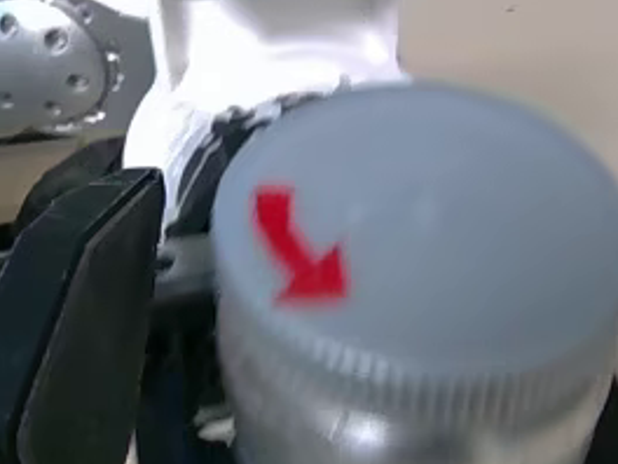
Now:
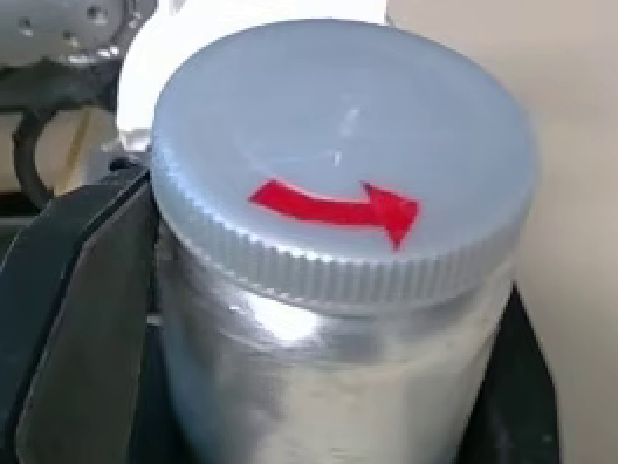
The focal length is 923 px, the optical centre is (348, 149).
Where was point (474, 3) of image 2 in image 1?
[462, 18]
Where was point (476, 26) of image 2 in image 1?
[467, 42]
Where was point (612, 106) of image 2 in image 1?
[610, 118]
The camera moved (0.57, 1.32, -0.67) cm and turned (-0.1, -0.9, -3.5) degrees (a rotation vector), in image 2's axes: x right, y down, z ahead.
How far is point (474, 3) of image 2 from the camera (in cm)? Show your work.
In image 1: (462, 18)
Lens distortion: small
Without the rotation = (462, 18) rotated by (0.1, 0.9, 3.5) degrees = (485, 24)
Disparity in y = 24 − 3 = 21 px
Pixels from centre = 24 − 149 = -125 px
Depth = (focal length × move down − pixels from centre × move ahead) / disparity = (923 × 1.32 − (-125) × (-0.67)) / 21 = (1218.36 − 83.75) / 21 = 1134.61 / 21 = 54.0 cm
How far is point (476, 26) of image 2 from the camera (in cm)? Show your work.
In image 1: (467, 42)
Lens distortion: small
Without the rotation = (467, 42) rotated by (0.1, 0.9, 3.5) degrees = (488, 48)
Disparity in y = 48 − 26 = 22 px
Pixels from centre = 48 − 149 = -101 px
Depth = (focal length × move down − pixels from centre × move ahead) / disparity = (923 × 1.32 − (-101) × (-0.67)) / 22 = (1218.36 − 67.67) / 22 = 1150.69 / 22 = 52.3 cm
